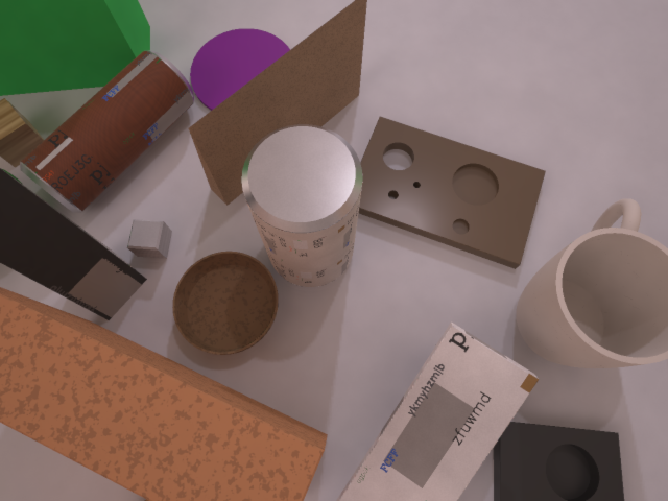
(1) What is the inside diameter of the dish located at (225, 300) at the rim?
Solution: 7 centimeters
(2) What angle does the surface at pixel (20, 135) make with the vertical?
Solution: 1 deg
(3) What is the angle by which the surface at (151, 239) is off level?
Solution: 1 deg
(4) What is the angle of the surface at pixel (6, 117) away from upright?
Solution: 90 deg
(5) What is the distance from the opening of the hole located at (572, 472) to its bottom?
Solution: 1 centimeter
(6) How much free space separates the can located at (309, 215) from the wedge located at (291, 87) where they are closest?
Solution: 4 centimeters
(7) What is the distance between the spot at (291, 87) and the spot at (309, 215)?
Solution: 13 centimeters
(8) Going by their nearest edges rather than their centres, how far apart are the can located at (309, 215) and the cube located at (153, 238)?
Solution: 8 centimeters
